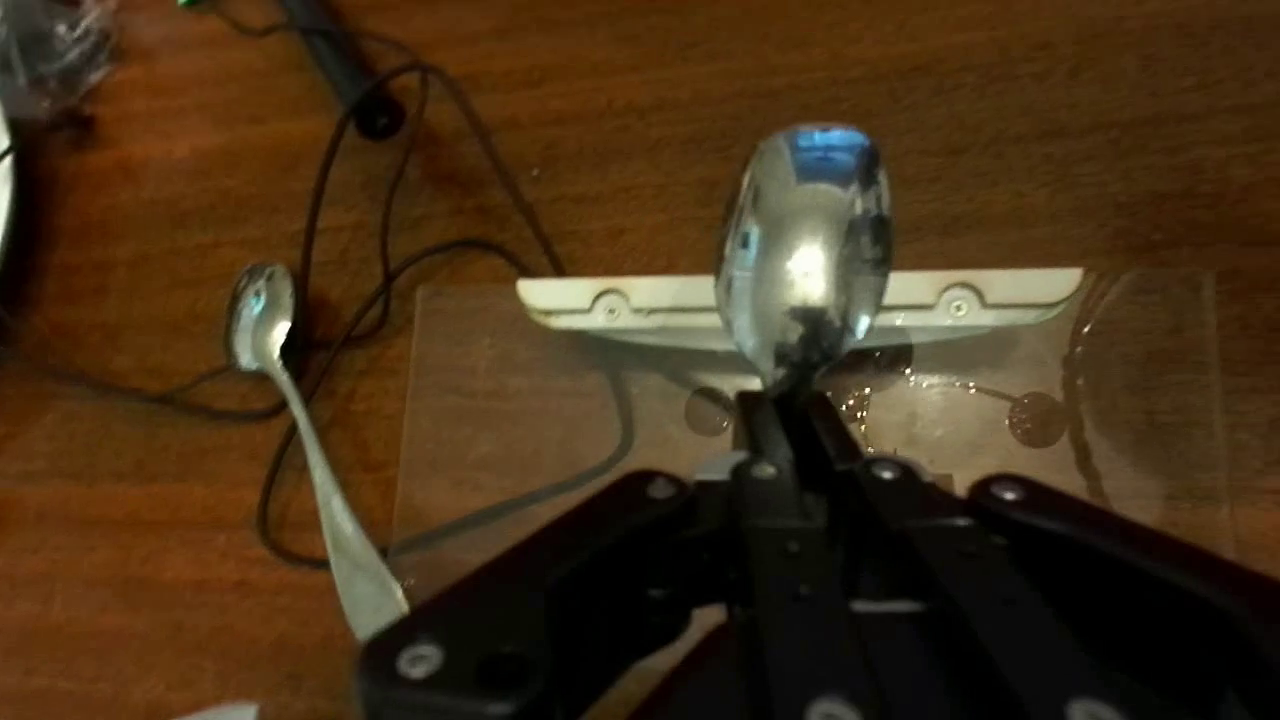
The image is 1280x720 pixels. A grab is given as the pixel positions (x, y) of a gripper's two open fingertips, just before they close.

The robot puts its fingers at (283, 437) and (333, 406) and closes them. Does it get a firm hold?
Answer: Yes

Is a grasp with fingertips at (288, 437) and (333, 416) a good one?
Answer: Yes

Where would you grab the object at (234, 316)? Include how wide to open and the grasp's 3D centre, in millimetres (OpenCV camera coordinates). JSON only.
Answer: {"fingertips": [[285, 447], [338, 419]], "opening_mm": 27, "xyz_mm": [-146, 31, 322]}

